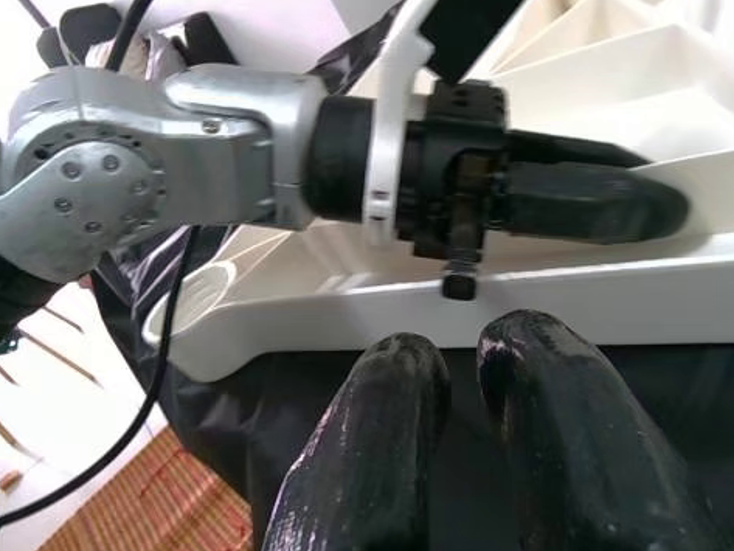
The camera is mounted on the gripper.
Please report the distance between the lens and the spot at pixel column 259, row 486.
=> around 25.6 cm
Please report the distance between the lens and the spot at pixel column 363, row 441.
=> around 6.7 cm
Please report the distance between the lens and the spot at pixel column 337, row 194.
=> around 21.6 cm
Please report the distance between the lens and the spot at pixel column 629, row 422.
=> around 6.3 cm
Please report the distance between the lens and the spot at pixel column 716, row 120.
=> around 26.2 cm
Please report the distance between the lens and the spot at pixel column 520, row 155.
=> around 21.6 cm
